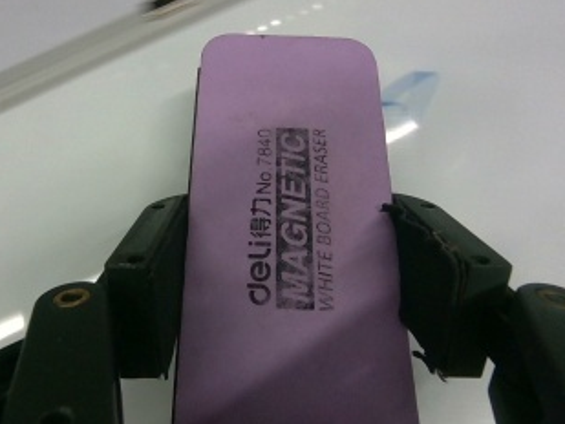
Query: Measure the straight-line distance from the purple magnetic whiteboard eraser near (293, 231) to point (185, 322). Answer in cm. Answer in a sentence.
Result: The estimated distance from point (185, 322) to the purple magnetic whiteboard eraser near (293, 231) is 3.0 centimeters.
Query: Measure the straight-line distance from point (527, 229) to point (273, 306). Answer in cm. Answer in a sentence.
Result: The estimated distance from point (273, 306) to point (527, 229) is 9.3 centimeters.
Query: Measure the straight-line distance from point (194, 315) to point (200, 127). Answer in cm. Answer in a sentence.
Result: The estimated distance from point (200, 127) to point (194, 315) is 4.4 centimeters.
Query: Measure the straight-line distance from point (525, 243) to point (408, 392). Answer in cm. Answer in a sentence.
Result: The estimated distance from point (408, 392) to point (525, 243) is 7.4 centimeters.
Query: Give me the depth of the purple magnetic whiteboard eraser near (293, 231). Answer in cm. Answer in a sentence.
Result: Looking through the camera, the purple magnetic whiteboard eraser near (293, 231) is about 8.7 centimeters away.
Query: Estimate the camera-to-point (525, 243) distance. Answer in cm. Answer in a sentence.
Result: Point (525, 243) lies at roughly 12.8 centimeters from the camera.
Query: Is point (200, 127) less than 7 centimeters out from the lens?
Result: nope
